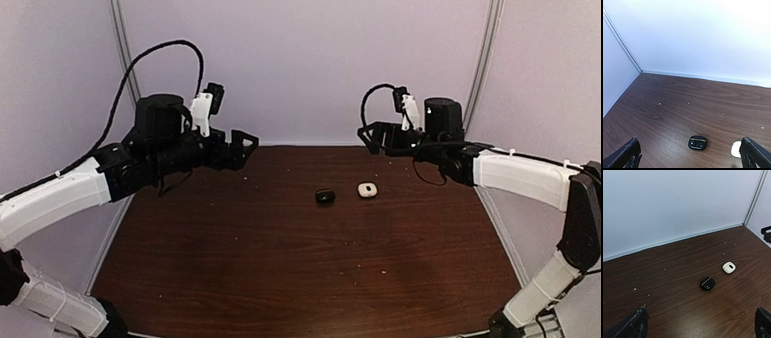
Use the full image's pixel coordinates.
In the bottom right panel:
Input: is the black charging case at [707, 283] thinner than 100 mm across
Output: Yes.
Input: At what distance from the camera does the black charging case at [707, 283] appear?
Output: 44.5 cm.
